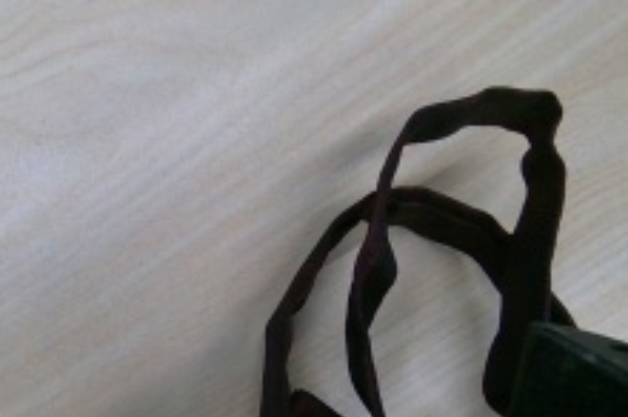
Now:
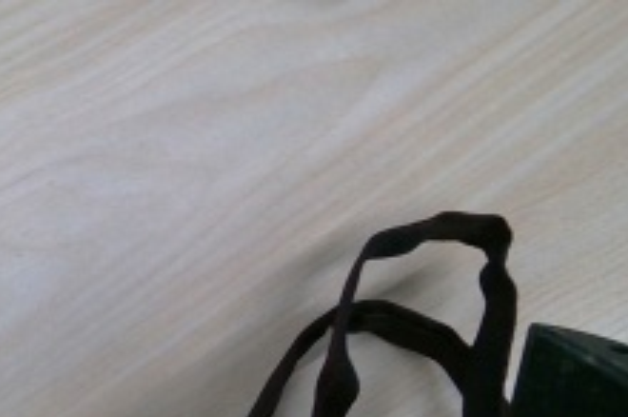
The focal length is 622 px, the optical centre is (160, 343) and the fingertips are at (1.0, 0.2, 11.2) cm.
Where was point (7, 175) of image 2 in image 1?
[23, 58]
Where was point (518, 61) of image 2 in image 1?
out of view
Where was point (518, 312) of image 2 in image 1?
[564, 199]
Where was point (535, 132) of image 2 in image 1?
[580, 20]
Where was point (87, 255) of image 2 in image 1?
[109, 143]
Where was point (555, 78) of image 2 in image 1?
out of view
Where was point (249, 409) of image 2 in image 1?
[280, 299]
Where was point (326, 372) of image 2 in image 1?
[364, 254]
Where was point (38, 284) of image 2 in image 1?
[57, 172]
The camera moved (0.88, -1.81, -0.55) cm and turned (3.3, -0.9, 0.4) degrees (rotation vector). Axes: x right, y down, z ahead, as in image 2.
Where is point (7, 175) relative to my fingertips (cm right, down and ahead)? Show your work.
In image 1: (23, 58)
Lens distortion: small
With the camera's turn undone = (23, 58) rotated by (-3.3, 0.9, -0.4) degrees = (35, 102)
Shift in y = 102 - 175 = -73 px
Pixels from centre = 102 - 343 = -241 px
Depth = (focal length * move down - pixels from centre * move ahead) / shift = (622 * (-1.81) - (-241) * (-0.55)) / (-73) = (-1125.82 - 132.55) / (-73) = -1258.37 / (-73) = 17.2 cm
Right of the camera = (x - centre x) * depth / focal length = (7 - 160) * 17.2 / 622 = -4.2 cm
Down from the camera = (y - centre y) * depth / focal length = (175 - 343) * 17.2 / 622 = -4.6 cm
From the fingertips = (right, down, depth) - fingertips = (-4.2, -4.6, 17.2) - (1.0, 0.2, 11.2) = (-5.2, -4.8, 6.0) cm
Between the fingers? no
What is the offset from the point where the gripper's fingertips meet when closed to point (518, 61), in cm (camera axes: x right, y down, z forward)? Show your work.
In image 1: out of view, so can't triangulate
Depth by eye: about 17.6 cm
Right of the camera = (x - centre x) * depth / focal length = (518 - 160) * 17.6 / 622 = 10.1 cm
Down from the camera = (y - centre y) * depth / focal length = (61 - 343) * 17.6 / 622 = -8.0 cm
From the fingertips = (right, down, depth) - fingertips = (10.1, -8.0, 17.6) - (1.0, 0.2, 11.2) = (9.1, -8.2, 6.4) cm
Between the fingers? no
